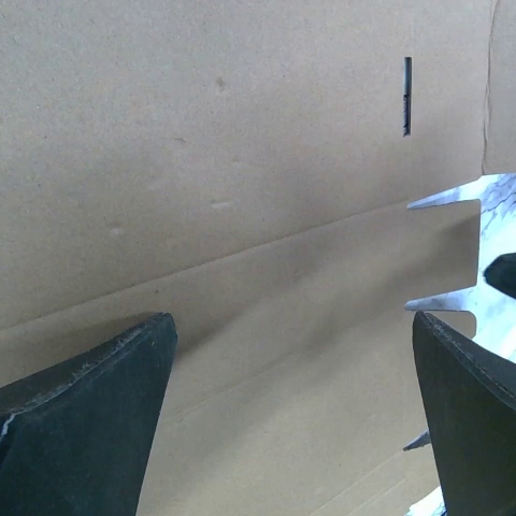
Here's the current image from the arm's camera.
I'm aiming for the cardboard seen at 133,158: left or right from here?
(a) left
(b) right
(a) left
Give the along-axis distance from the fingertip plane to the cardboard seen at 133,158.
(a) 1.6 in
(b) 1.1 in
(b) 1.1 in
